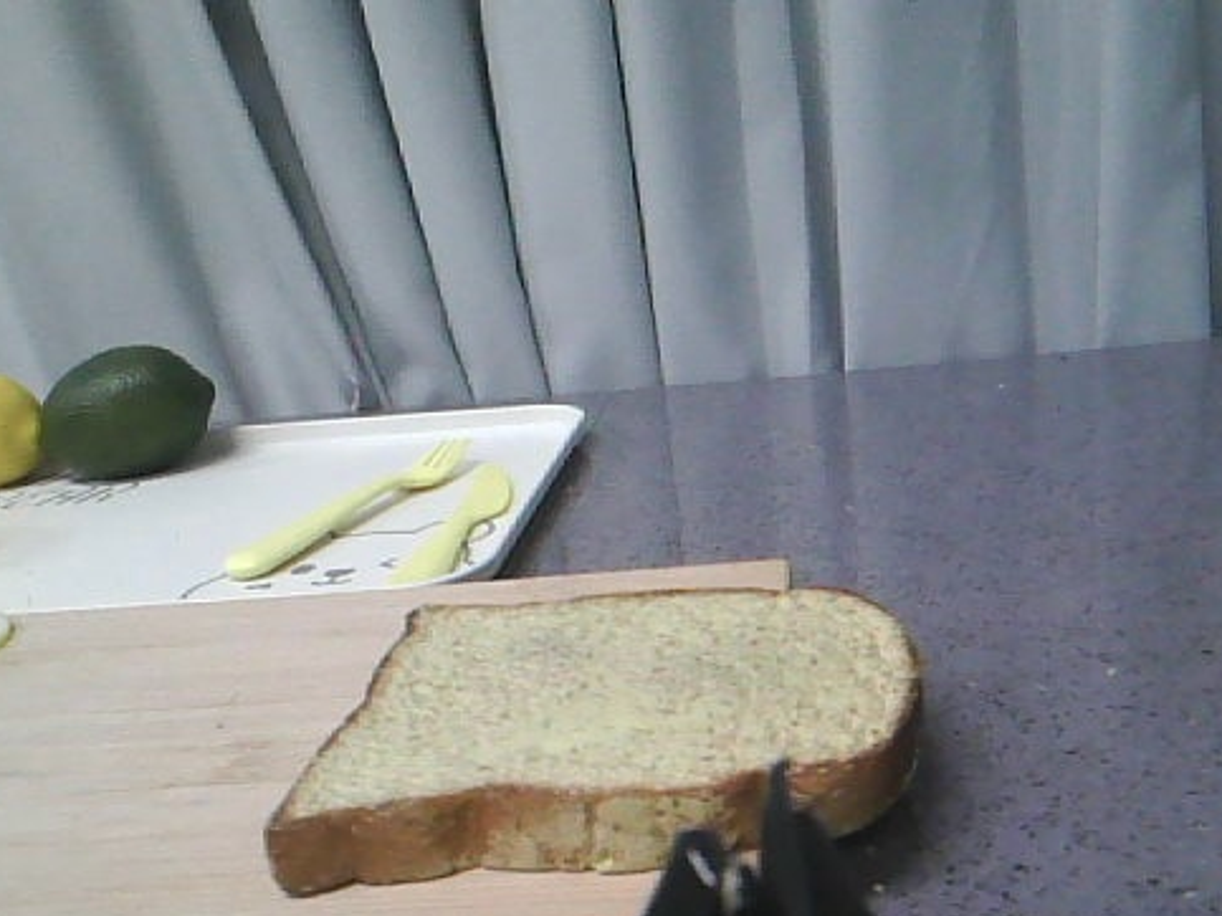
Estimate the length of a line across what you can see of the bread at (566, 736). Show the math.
True size ≈ 14.1 cm
Edges: (313, 755), (922, 710)
Size in pixels = sqrt((922 - 313)^2 + (755 - 710)^2) = 611 px
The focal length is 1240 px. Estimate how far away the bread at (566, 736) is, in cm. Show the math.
Distance from the camera = focal length * true size / size in pixels = 1240 * 14.1 / 611 = 28.6 cm
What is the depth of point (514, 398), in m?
0.78
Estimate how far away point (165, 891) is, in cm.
27.6
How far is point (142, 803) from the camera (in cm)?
31.3
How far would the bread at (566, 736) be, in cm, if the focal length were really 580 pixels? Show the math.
Distance from the camera = focal length * true size / size in pixels = 580 * 14.1 / 611 = 13.4 cm
